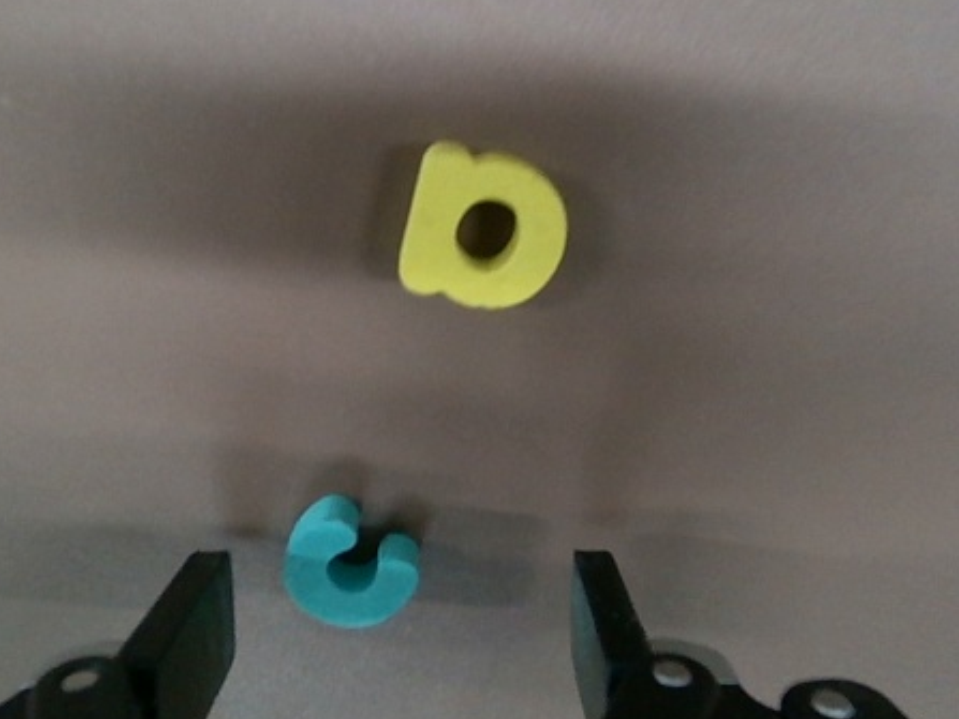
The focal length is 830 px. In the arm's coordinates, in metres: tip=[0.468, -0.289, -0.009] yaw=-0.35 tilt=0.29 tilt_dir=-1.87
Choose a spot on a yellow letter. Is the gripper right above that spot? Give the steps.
Yellow letter: pixel (492, 189)
Where the gripper would land: (400, 587)
Offset right in the image: about 0.018 m
Offset up in the image: about 0.083 m
Image right, in the arm's axes = (cos(yaw), sin(yaw)) = (cos(-0.35), sin(-0.35)) = (0.939, -0.343)
Image up, in the arm's axes = (-sin(yaw), cos(yaw)) = (0.343, 0.939)
Move = offset right * image right + offset up * image up = 0.018 * (0.939, -0.343) + 0.083 * (0.343, 0.939) = (0.045, 0.072) m
Target = tip + move = (0.468, -0.289) + (0.045, 0.072) = (0.513, -0.217) m
Length of the move = sqrt(0.045^2 + 0.072^2) = 0.085 m
Lined up (within 0.02 m)? 0.085 >= 0.02, so no
